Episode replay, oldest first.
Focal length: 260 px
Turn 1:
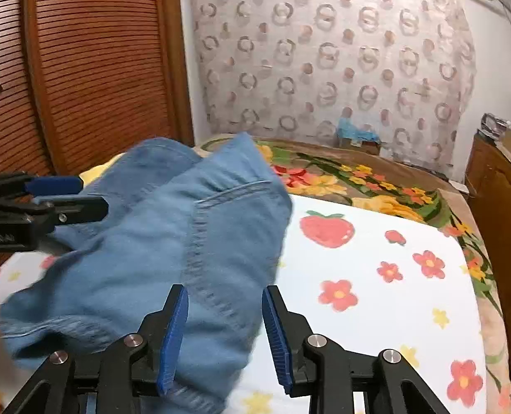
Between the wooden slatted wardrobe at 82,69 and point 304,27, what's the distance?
About 155.1 centimeters
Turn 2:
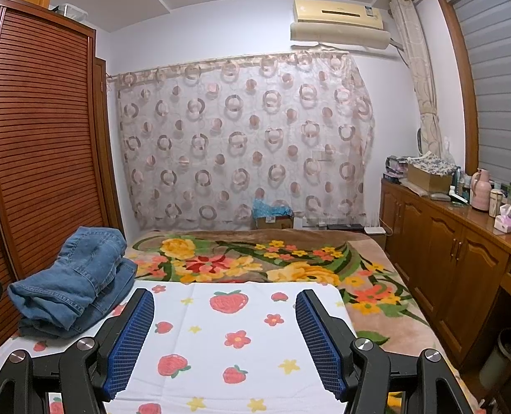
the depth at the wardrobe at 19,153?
About 67.4 centimeters
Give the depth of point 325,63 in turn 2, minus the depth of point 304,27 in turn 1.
37.0 centimeters
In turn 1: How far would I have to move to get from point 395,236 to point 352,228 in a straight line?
About 7.3 centimeters
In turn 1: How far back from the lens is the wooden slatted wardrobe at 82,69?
About 72.9 centimeters
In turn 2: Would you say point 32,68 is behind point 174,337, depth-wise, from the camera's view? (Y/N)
Y
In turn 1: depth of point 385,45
About 140.4 centimeters
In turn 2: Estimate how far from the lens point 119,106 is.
About 203.5 centimeters
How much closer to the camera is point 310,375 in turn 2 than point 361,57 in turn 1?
123.2 centimeters
